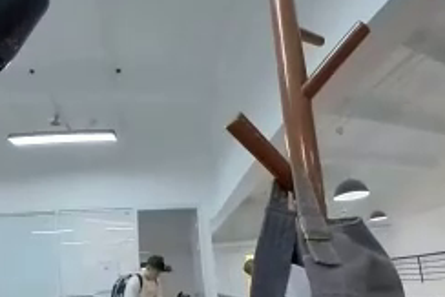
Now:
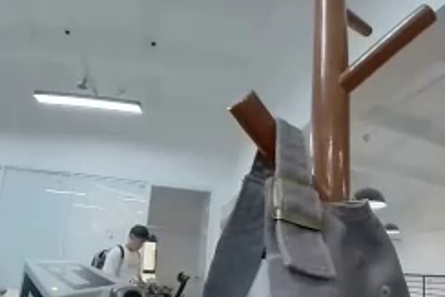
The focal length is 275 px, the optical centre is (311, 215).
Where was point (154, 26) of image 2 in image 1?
[116, 53]
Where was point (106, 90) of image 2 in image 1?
[79, 123]
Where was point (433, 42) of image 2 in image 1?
[388, 32]
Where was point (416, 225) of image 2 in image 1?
[402, 208]
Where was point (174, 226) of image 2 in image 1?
[166, 247]
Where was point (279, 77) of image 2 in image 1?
[248, 85]
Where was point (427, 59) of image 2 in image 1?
[385, 49]
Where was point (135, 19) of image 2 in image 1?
[98, 48]
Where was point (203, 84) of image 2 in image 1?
[173, 103]
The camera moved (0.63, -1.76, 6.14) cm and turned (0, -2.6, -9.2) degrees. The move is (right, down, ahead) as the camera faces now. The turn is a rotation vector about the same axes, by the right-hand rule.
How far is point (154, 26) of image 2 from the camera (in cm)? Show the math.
Same point in image 1: (116, 53)
Lens distortion: too large to triangulate
Estimated depth ≈ 232.4 cm
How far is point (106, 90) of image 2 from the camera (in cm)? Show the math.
Same point in image 1: (79, 123)
Lens distortion: too large to triangulate
Estimated depth ≈ 306.8 cm
